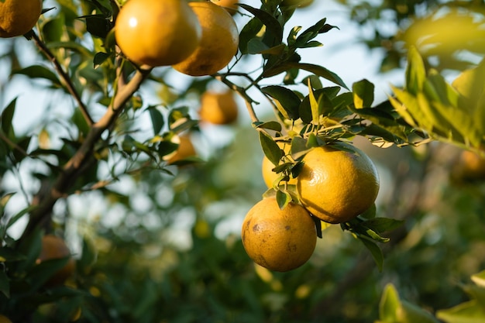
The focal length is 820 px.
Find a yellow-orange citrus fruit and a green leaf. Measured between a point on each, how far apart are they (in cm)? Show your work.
Yellow-orange citrus fruit: at (337, 183), depth ≈ 70.2 cm
Green leaf: at (307, 68), depth ≈ 74.3 cm
Difference in the image plane ≈ 10.6 cm
Depth difference = 74.3 − 70.2 = 4.1 cm
Straight-line distance = √(difference in the image plane² + depth difference²) = √(10.6² + 4.1²) = 11.4 cm
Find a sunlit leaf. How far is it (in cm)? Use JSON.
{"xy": [414, 71], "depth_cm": 63.2}
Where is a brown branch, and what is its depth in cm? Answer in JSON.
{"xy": [82, 156], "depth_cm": 88.7}
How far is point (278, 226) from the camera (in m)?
0.723
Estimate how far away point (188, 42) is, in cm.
63.7
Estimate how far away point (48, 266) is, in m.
0.913
